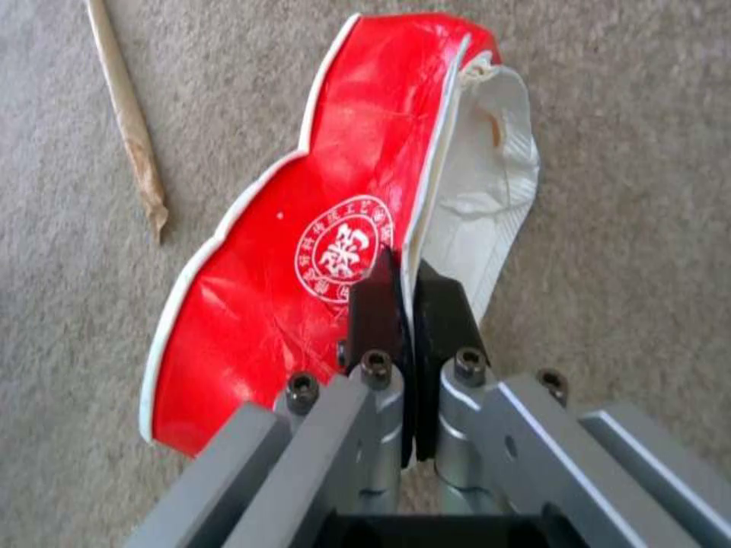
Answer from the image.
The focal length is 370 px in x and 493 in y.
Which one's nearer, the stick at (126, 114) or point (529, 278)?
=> point (529, 278)
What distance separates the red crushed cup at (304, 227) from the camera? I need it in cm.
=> 15 centimetres
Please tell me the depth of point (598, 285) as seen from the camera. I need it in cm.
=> 13 centimetres
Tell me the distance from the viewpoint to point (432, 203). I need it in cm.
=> 12 centimetres
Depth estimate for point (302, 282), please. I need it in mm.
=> 137 millimetres
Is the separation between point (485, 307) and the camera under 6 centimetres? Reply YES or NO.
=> NO
